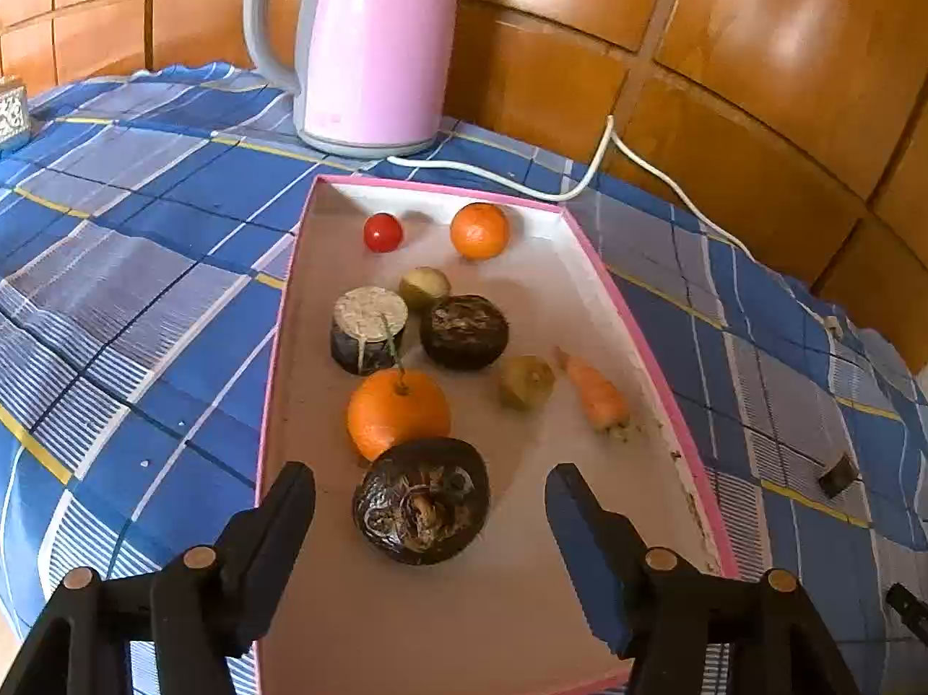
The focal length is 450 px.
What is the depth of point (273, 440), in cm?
15.9
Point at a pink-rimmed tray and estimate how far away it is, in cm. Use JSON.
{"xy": [373, 641], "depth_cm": 13.2}
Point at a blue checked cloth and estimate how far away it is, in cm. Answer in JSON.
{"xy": [72, 315], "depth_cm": 19.7}
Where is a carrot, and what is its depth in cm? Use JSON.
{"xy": [602, 403], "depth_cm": 20.8}
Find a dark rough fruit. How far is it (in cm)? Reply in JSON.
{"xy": [422, 501], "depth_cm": 13.9}
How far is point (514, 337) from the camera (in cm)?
24.9
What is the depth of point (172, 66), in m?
0.544
